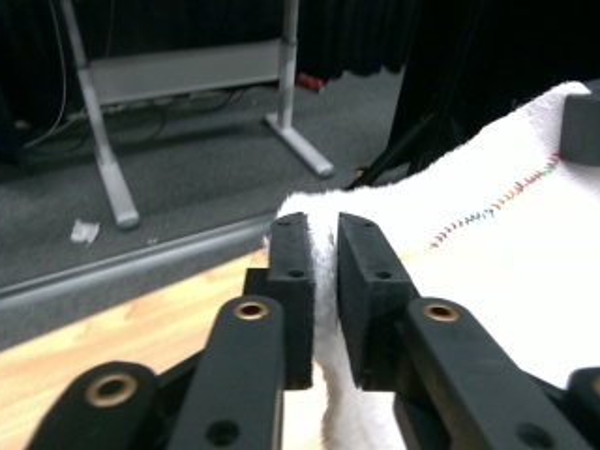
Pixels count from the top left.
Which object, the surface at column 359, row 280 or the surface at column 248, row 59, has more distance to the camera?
the surface at column 248, row 59
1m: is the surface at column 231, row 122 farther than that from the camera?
yes
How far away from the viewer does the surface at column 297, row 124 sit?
~1.9m
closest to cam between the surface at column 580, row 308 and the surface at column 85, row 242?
the surface at column 580, row 308
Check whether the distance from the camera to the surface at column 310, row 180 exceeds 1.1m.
yes
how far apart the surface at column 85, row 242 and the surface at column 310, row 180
~0.8m
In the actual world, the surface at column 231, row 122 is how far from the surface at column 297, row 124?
~0.3m
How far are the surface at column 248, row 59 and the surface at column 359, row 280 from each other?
~1.6m
